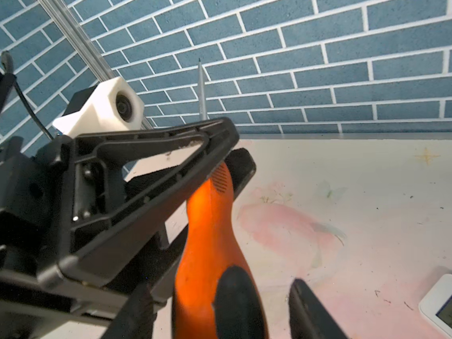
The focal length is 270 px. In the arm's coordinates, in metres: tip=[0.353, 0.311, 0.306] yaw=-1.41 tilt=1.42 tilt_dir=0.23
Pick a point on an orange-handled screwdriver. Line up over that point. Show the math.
Orange-handled screwdriver: pixel (219, 319)
Going straight down, the gripper lands at: (213, 294)
Gap right in the picture ~ 0.006 m
Gap up in the picture ~ -0.012 m
Picture right, in the arm's axes = (cos(yaw), sin(yaw)) = (cos(-1.41), sin(-1.41)) = (0.160, -0.987)
Picture up, in the arm's axes = (-sin(yaw), cos(yaw)) = (0.987, 0.160)
Move = gap right * picture right + gap up * picture up = 0.006 * (0.160, -0.987) + (-0.012) * (0.987, 0.160) = (-0.011, -0.008) m
Target = tip + move = (0.353, 0.311) + (-0.011, -0.008) = (0.342, 0.303) m
Length of the move = sqrt((-0.011)**2 + (-0.008)**2) = 0.014 m
Lined up before the move (within 0.02 m)? 0.014 < 0.02, so yes
